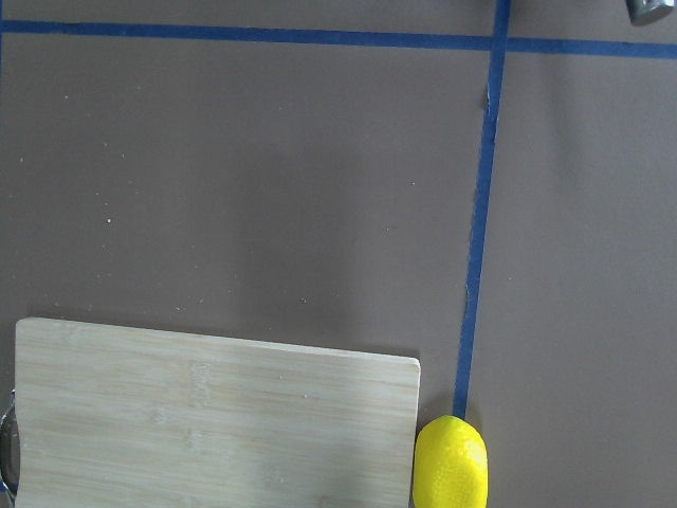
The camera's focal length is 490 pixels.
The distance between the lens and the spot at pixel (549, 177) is 36 cm.
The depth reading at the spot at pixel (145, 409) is 40 cm.
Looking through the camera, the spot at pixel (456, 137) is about 36 cm away.
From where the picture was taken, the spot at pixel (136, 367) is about 39 cm away.
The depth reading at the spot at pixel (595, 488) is 37 cm.
